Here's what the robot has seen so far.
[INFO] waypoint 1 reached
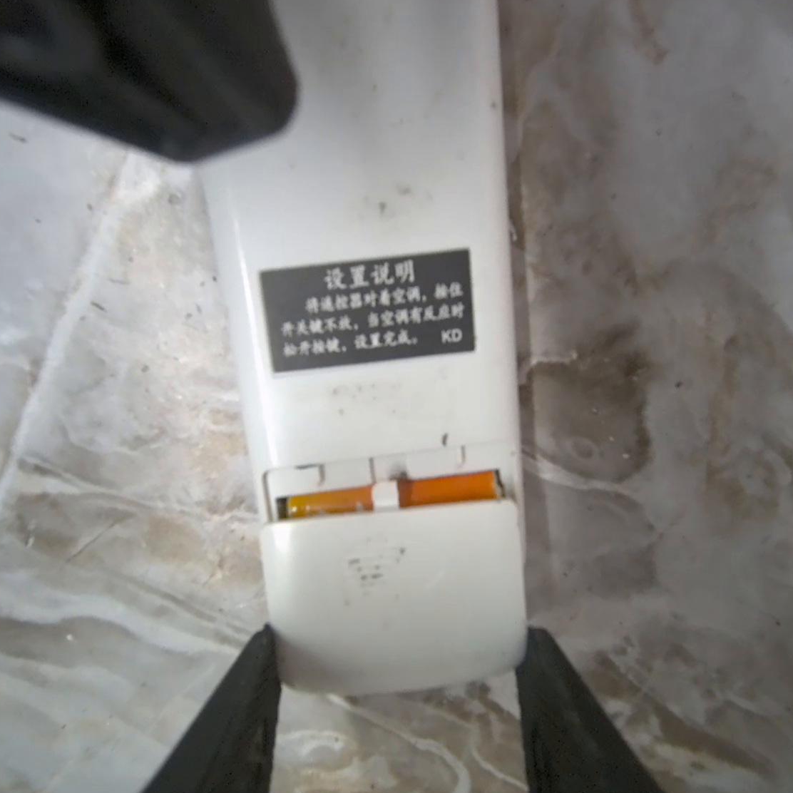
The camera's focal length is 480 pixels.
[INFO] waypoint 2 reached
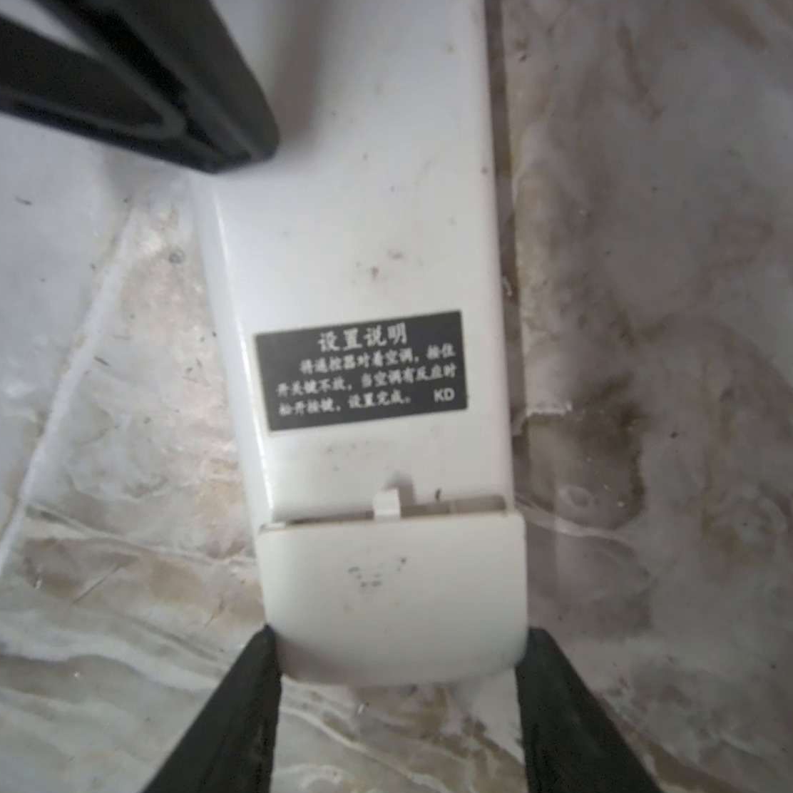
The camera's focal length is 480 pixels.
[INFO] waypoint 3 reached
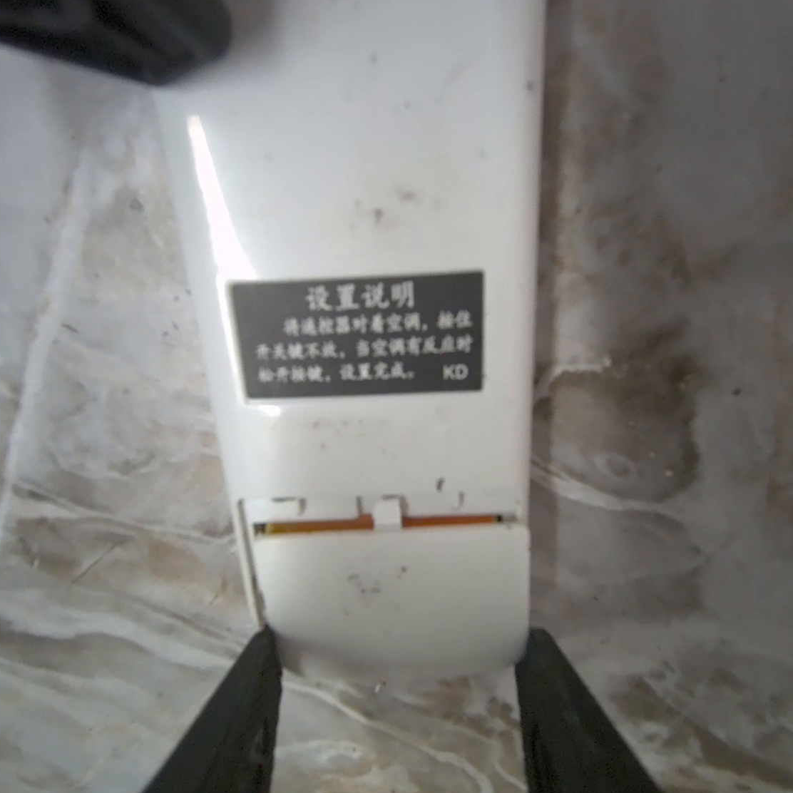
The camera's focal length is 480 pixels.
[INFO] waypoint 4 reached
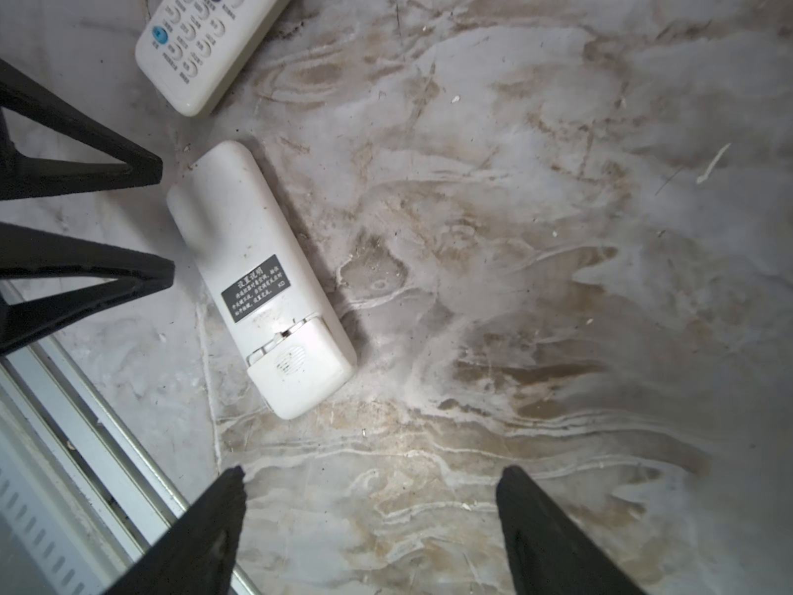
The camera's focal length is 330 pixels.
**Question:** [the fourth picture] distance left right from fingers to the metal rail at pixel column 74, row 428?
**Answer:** Left 7.9 inches

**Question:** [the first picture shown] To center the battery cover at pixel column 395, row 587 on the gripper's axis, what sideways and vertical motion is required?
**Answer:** Right 0.0 inches, then up 0.7 inches

